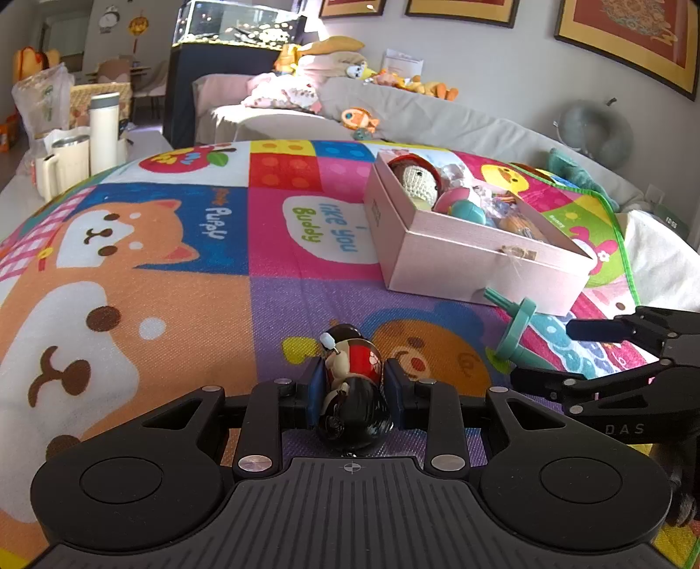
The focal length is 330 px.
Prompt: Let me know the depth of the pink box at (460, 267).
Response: 0.238 metres

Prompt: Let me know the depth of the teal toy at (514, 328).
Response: 0.205 metres

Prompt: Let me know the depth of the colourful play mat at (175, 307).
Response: 0.177 metres

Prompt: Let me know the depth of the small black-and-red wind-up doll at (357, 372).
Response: 0.133 metres

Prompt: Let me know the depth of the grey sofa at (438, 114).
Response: 1.245 metres

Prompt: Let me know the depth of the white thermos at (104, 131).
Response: 0.445 metres

